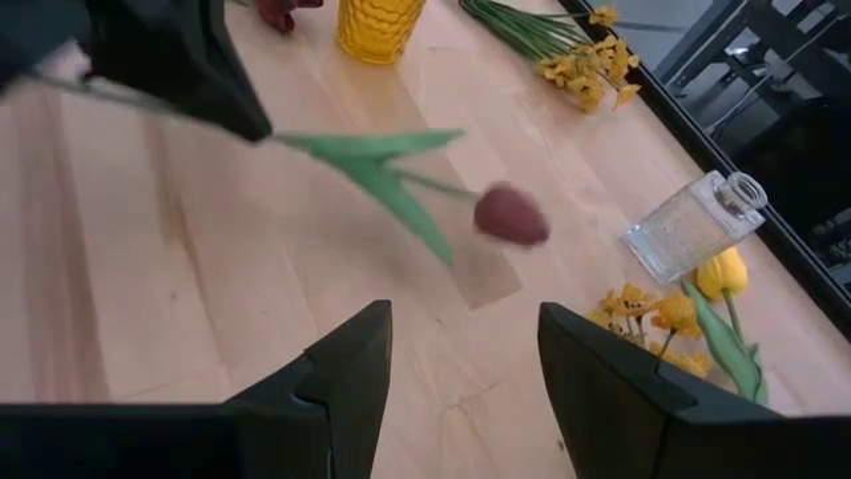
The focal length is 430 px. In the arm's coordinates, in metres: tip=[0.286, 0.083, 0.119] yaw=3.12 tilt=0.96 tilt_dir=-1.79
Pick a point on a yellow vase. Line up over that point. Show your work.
Yellow vase: at (379, 27)
Where the gripper would land: (375, 415)
Gap right in the image ≈ -0.023 m
Gap up in the image ≈ 0.284 m
Image right, in the arm's axes = (cos(yaw), sin(yaw)) = (cos(3.12), sin(3.12)) = (-1.000, 0.022)
Image up, in the arm's axes = (-sin(yaw), cos(yaw)) = (-0.022, -1.000)
Move = gap right * image right + gap up * image up = -0.023 * (-1.000, 0.022) + 0.284 * (-0.022, -1.000) = (0.017, -0.285) m
Goal = tip + move = (0.286, 0.083) + (0.017, -0.285) = (0.303, -0.202) m
Length of the move = sqrt(0.017^2 + (-0.285)^2) = 0.286 m
Already lined up (within 0.02 m)? 0.286 >= 0.02, so no
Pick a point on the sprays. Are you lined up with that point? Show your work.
Sprays: at (584, 60)
Where the gripper would land: (375, 415)
Gap right in the image ≈ 0.185 m
Gap up in the image ≈ 0.345 m
Image right, in the arm's axes = (cos(yaw), sin(yaw)) = (cos(3.12), sin(3.12)) = (-1.000, 0.022)
Image up, in the arm's axes = (-sin(yaw), cos(yaw)) = (-0.022, -1.000)
Move = gap right * image right + gap up * image up = 0.185 * (-1.000, 0.022) + 0.345 * (-0.022, -1.000) = (-0.193, -0.341) m
Goal = tip + move = (0.286, 0.083) + (-0.193, -0.341) = (0.093, -0.258) m
Length of the move = sqrt((-0.193)^2 + (-0.341)^2) = 0.392 m
Lined up (within 0.02 m)? 0.392 >= 0.02, so no
